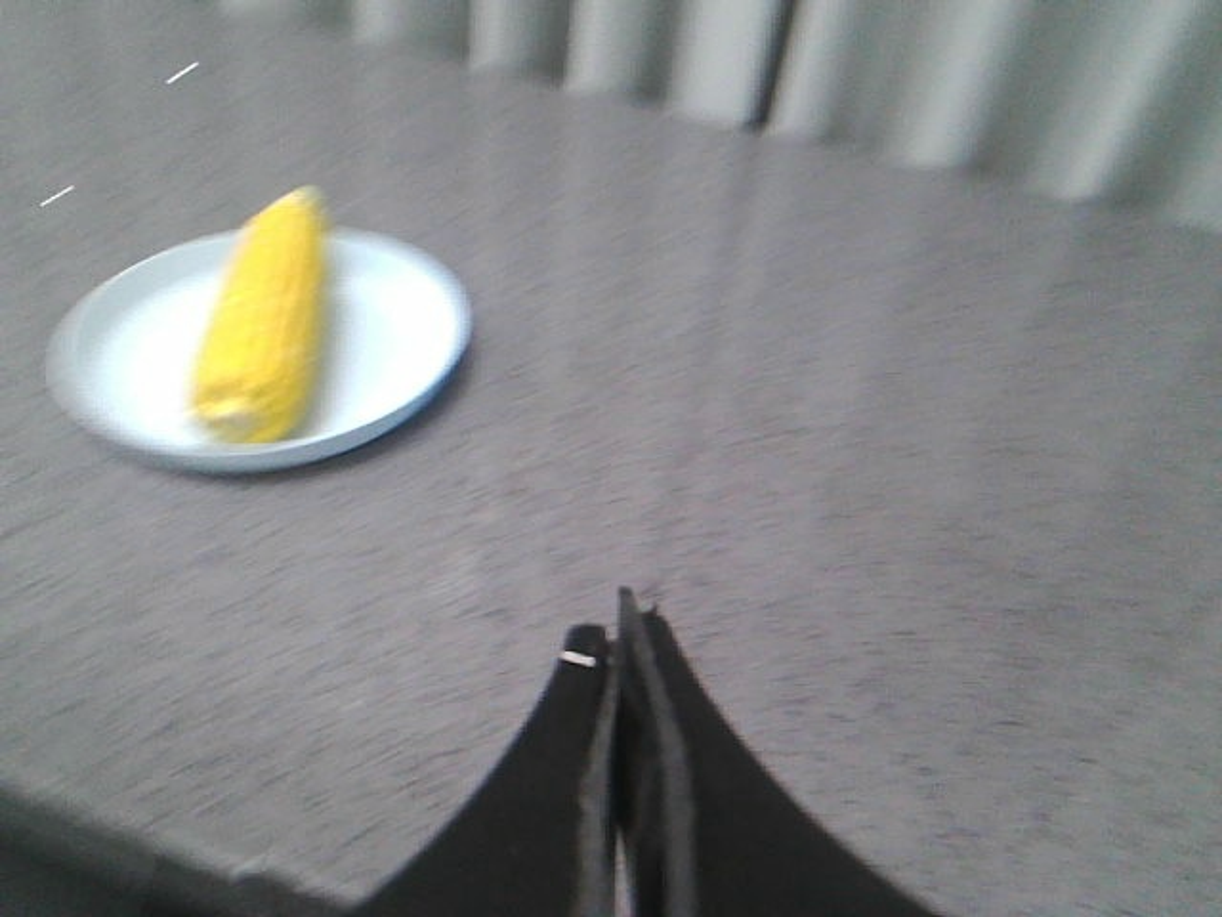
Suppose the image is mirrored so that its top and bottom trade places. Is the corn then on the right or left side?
left
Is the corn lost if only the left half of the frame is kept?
no
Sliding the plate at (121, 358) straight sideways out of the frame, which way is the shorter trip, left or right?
left
